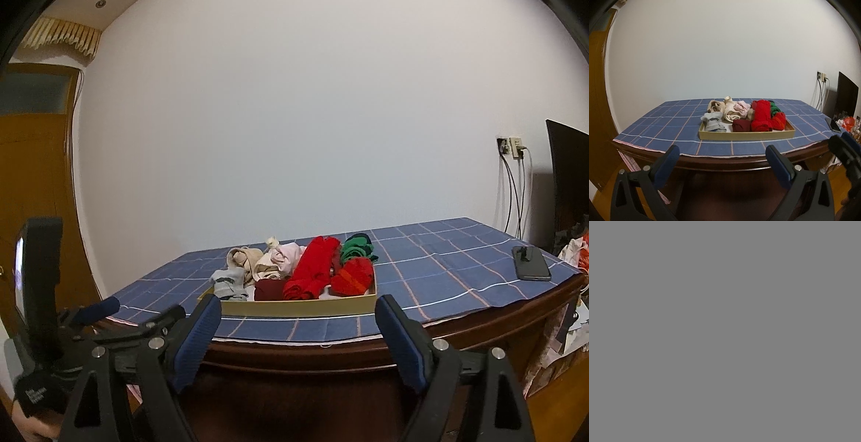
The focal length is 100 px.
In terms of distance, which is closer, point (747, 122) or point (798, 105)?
point (747, 122)

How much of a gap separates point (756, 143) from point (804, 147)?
0.519ft

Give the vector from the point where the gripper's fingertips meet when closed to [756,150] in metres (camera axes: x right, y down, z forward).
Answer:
(0.091, 0.059, 0.123)

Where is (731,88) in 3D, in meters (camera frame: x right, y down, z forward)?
(0.068, -0.189, 0.730)

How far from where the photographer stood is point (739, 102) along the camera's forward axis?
1.275 ft

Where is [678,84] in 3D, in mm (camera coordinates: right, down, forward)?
(-334, -233, 725)

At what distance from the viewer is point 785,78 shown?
26.25 inches

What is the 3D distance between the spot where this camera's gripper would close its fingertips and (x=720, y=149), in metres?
0.150

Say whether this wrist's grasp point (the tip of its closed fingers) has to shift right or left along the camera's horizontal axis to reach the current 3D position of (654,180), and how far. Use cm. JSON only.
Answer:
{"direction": "left", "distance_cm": 4.8}

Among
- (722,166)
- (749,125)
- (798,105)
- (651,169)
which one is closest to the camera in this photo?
(651,169)

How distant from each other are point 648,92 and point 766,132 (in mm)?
953

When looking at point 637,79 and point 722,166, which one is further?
point 637,79

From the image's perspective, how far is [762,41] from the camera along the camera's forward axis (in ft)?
1.845

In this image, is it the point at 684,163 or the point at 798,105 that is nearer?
the point at 684,163

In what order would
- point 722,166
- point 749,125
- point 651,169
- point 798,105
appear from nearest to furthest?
point 651,169 → point 722,166 → point 749,125 → point 798,105

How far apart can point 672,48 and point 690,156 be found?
2.501ft

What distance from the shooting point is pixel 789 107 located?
1.805 ft

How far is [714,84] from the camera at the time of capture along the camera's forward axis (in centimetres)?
71.9

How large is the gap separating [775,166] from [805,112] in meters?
0.611

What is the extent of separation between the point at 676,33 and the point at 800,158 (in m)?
1.001

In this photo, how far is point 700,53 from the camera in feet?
2.051

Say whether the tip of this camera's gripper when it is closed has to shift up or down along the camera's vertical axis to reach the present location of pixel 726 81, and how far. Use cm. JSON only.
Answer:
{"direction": "up", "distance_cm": 27.4}

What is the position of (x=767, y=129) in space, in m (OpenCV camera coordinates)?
(0.130, 0.041, 0.279)

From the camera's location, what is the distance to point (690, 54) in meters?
0.627

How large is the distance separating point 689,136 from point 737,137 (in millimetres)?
153

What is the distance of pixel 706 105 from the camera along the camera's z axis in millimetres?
620

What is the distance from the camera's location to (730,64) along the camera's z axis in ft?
2.154
